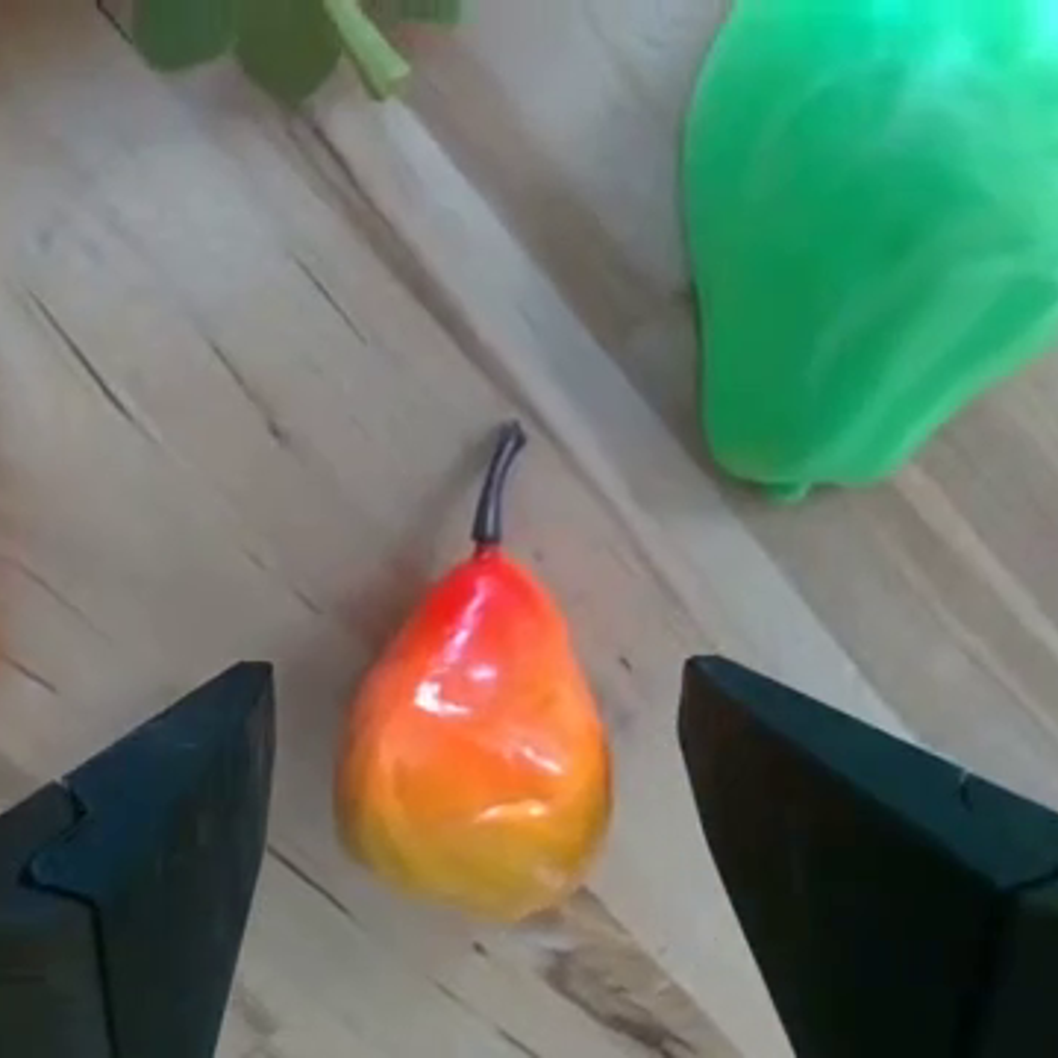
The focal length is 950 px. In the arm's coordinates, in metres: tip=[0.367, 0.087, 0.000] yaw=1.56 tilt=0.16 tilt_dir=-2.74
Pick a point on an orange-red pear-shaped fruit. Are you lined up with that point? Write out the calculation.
Orange-red pear-shaped fruit: at (474, 768)
Going straight down, the gripper lands at: (495, 688)
Gap right in the image ≈ -0.003 m
Gap up in the image ≈ -0.002 m
Image right, in the arm's axes = (cos(yaw), sin(yaw)) = (cos(1.56), sin(1.56)) = (0.011, 1.000)
Image up, in the arm's axes = (-sin(yaw), cos(yaw)) = (-1.000, 0.011)
Move = gap right × image right + gap up × image up = -0.003 × (0.011, 1.000) + (-0.002) × (-1.000, 0.011) = (0.002, -0.003) m
New position = tip + move = (0.367, 0.087) + (0.002, -0.003) = (0.369, 0.084) m
Distance to move = √(0.002² + (-0.003)²) = 0.004 m
Lined up (within 0.02 m)? 0.004 < 0.02, so yes
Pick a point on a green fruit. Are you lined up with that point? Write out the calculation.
Green fruit: at (950, 145)
Going straight down, the gripper lands at: (495, 688)
Gap right in the image ≈ 0.038 m
Gap up in the image ≈ 0.056 m
Image right, in the arm's axes = (cos(yaw), sin(yaw)) = (cos(1.56), sin(1.56)) = (0.011, 1.000)
Image up, in the arm's axes = (-sin(yaw), cos(yaw)) = (-1.000, 0.011)
Move = gap right × image right + gap up × image up = 0.038 × (0.011, 1.000) + 0.056 × (-1.000, 0.011) = (-0.056, 0.039) m
New position = tip + move = (0.367, 0.087) + (-0.056, 0.039) = (0.311, 0.126) m
Distance to move = √((-0.056)² + 0.039²) = 0.068 m
Lined up (within 0.02 m)? 0.068 ≥ 0.02, so no
